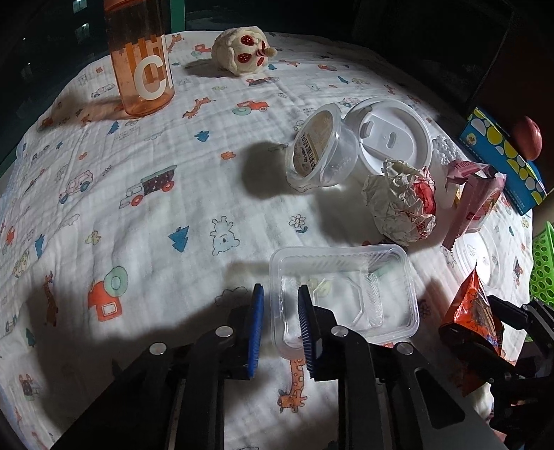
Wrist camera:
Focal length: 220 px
Checking: how far is pixel (389, 113) from my camera right now?
A) 15.3 centimeters
B) 10.9 centimeters
A

Tell me how far into the scene pixel (166, 73) sits, measured from the camera.
A) 19.4 centimeters
B) 34.6 centimeters
A

Checking: how far is pixel (246, 202) from pixel (166, 73)?
A) 64.1 centimeters
B) 36.4 centimeters
C) 11.8 centimeters
D) 20.7 centimeters
D

Measure how far pixel (291, 190) and pixel (168, 205) are from each other.
A) 20.7 centimeters
B) 9.8 centimeters
C) 14.2 centimeters
D) 6.7 centimeters
B

how far away is pixel (149, 169) from pixel (389, 113)
A) 36.5 centimeters
B) 22.0 centimeters
B

does the camera sit more than 9 centimeters from pixel (168, 205)
A) Yes
B) No
A

What distance separates pixel (246, 202) from the camera?
A) 16.3 centimeters
B) 11.1 centimeters
C) 7.6 centimeters
A

